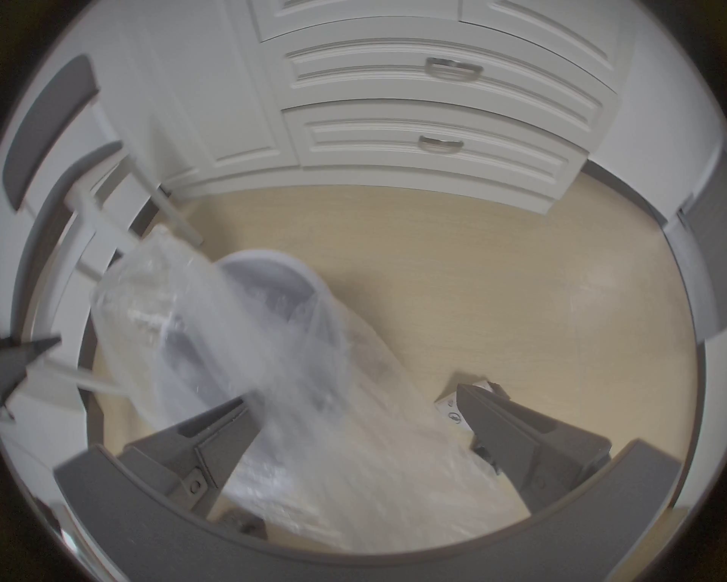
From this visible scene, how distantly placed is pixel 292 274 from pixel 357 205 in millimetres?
432

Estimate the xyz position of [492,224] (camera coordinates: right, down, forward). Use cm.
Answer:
(36.1, -18.7, 47.7)

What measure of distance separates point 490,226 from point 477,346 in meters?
0.339

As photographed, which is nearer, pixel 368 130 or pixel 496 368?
pixel 496 368

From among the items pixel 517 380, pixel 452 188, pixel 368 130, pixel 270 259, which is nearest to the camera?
pixel 270 259

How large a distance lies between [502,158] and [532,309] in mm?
378

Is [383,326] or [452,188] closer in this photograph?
[383,326]

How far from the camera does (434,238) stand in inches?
18.49

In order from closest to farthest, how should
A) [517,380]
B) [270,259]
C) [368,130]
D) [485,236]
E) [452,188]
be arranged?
[270,259] → [517,380] → [368,130] → [485,236] → [452,188]

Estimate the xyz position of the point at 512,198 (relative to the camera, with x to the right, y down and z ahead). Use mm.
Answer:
(447, -279, 472)

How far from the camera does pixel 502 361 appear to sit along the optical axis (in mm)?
332

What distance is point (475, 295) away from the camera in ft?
1.301

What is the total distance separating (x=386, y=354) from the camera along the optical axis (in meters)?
0.367

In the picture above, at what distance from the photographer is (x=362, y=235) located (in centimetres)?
49.3

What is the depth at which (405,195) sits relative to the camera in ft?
1.788

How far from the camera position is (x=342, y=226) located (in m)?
0.513

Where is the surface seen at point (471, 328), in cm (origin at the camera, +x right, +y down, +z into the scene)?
(22.0, 7.6, 36.8)

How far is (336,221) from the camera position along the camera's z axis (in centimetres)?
52.3

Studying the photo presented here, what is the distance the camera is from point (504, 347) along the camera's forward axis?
1.124ft

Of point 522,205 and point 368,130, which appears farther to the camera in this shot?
point 522,205

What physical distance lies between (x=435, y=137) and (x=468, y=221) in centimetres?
23.7

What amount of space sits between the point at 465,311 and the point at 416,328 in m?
0.112

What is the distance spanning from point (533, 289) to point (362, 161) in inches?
22.04
